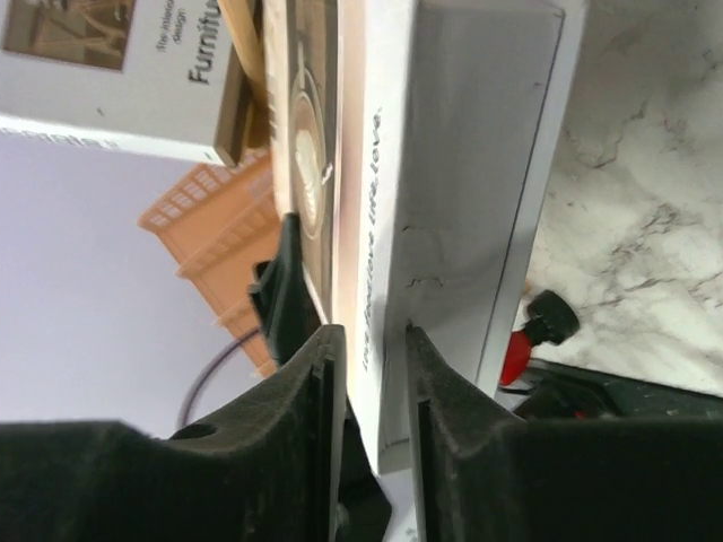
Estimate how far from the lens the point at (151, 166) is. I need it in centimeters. roughly 79.8 centimeters
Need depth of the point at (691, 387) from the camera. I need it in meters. roughly 0.279 meters
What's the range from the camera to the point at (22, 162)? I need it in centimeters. roughly 79.0 centimeters
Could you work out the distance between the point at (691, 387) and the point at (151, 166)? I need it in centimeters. roughly 77.8 centimeters
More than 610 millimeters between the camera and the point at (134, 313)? yes
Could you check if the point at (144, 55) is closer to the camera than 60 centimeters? yes
